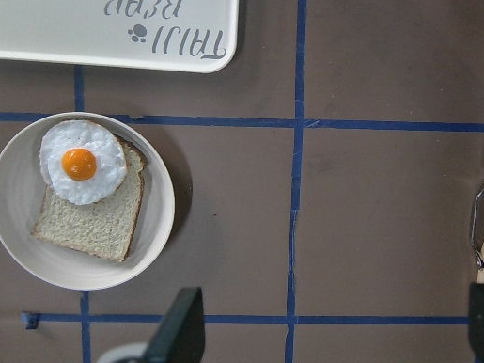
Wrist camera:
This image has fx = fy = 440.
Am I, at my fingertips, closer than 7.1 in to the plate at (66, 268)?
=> No.
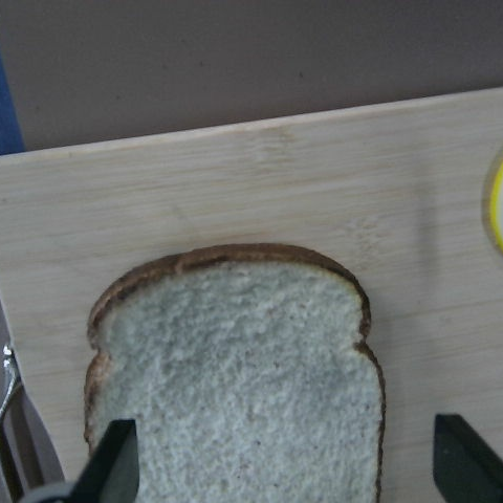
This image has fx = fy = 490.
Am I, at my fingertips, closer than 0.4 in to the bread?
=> No.
